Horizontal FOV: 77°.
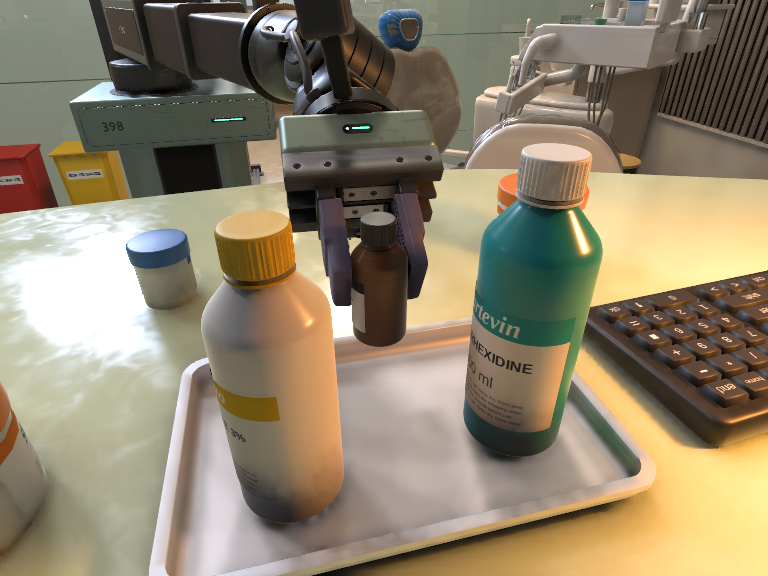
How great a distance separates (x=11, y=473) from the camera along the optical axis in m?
0.233

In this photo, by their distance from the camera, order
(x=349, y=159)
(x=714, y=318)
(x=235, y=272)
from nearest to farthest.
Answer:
(x=235, y=272) < (x=349, y=159) < (x=714, y=318)

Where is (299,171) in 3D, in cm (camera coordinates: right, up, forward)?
(-4.9, 6.7, 28.0)

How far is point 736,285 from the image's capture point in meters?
0.399

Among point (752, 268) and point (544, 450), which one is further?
point (752, 268)

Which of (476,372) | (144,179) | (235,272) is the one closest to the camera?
(235,272)

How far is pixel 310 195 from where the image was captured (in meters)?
0.303

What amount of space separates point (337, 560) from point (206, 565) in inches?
2.52

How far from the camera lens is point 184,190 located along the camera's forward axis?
1198 millimetres

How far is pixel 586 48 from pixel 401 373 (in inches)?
51.56

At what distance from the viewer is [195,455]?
27.7 cm

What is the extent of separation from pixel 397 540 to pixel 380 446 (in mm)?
68

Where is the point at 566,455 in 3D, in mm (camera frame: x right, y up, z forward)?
(104, -95, 276)

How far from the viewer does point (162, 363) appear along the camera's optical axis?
1.157ft

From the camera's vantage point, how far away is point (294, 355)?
189 mm

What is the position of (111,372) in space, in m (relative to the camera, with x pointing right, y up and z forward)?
(-0.193, -0.060, 0.345)

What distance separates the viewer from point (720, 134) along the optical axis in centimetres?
242.1

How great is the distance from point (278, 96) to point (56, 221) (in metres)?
0.341

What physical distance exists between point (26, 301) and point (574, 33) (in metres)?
1.396

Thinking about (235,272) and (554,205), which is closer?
(235,272)

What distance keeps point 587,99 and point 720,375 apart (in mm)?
2001

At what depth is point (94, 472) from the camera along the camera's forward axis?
0.895 feet

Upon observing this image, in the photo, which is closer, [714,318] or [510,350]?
[510,350]
